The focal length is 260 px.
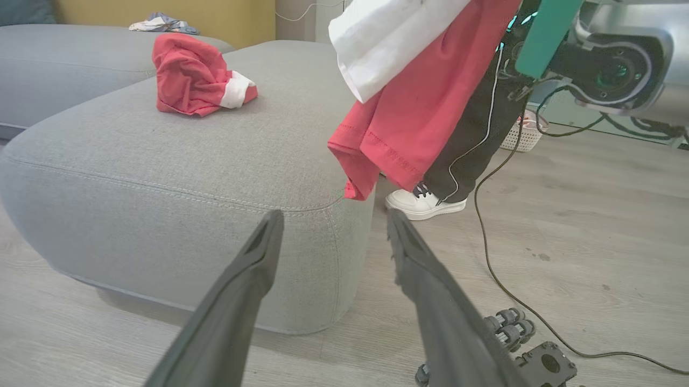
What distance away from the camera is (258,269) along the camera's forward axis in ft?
0.264

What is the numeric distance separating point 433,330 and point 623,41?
0.201m

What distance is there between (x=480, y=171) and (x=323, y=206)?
0.580 m

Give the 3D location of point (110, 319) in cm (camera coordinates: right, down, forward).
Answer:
(-44.9, 26.0, 49.2)

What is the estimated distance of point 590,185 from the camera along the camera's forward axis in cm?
110.7

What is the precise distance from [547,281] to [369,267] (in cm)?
47.9

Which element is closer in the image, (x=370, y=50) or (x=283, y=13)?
(x=370, y=50)

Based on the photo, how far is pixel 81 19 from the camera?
1.157 m

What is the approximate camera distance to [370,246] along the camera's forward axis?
71.1 centimetres

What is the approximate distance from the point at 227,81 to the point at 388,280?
1.741ft

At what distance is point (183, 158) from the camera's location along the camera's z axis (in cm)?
32.3

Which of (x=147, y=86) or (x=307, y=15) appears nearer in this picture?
(x=147, y=86)

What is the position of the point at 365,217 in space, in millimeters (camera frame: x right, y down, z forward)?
(34, 46, 389)

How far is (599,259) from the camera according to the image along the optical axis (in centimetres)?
76.1

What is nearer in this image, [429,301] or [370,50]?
[429,301]

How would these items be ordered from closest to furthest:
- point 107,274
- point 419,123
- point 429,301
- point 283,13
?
1. point 429,301
2. point 419,123
3. point 107,274
4. point 283,13

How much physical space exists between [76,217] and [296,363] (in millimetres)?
406

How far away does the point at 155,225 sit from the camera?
1.026ft

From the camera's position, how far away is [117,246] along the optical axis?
1.124 ft

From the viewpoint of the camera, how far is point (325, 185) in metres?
0.333

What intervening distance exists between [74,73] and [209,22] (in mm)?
586

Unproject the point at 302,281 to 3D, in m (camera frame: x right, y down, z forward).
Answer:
(-0.049, 0.120, 0.330)

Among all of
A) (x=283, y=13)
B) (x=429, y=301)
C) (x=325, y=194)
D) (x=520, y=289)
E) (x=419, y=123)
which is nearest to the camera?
(x=429, y=301)
